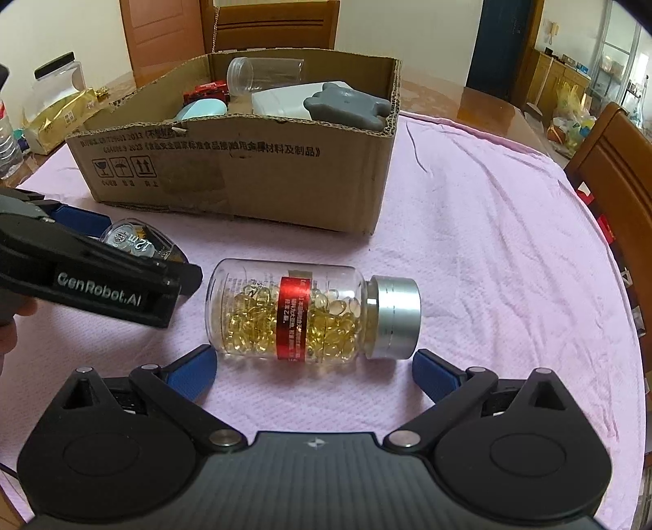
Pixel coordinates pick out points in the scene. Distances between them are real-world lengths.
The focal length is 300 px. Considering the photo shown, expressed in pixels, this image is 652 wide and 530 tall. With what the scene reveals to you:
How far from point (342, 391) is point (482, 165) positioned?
25.7 centimetres

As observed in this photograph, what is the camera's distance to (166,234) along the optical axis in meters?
0.196

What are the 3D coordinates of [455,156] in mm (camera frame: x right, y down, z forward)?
(141, -124, 264)

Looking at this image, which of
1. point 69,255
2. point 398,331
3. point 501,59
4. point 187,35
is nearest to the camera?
point 69,255

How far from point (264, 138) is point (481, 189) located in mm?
194

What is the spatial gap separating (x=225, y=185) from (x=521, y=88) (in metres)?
3.904

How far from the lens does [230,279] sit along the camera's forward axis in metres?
0.128

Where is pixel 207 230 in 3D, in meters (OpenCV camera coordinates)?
(-0.074, -0.034, 0.198)

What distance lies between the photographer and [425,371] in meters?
0.116

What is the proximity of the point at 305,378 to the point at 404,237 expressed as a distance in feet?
0.374

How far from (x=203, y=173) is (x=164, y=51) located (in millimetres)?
1957

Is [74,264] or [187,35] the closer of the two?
[74,264]

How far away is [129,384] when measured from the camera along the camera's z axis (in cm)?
7.8

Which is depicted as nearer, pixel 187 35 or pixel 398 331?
pixel 398 331

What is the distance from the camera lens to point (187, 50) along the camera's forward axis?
1.475 meters

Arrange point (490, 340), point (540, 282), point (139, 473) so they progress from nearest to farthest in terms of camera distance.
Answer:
point (139, 473), point (490, 340), point (540, 282)

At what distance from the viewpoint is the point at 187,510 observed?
0.114 ft

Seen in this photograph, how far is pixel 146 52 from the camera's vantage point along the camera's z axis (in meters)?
1.176

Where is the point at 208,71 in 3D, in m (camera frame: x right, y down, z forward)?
(-0.142, -0.275, 0.314)

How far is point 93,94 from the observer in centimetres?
33.3

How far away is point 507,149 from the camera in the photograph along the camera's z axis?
0.956ft

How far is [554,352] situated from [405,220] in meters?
0.139

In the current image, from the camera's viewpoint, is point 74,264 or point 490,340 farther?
point 490,340
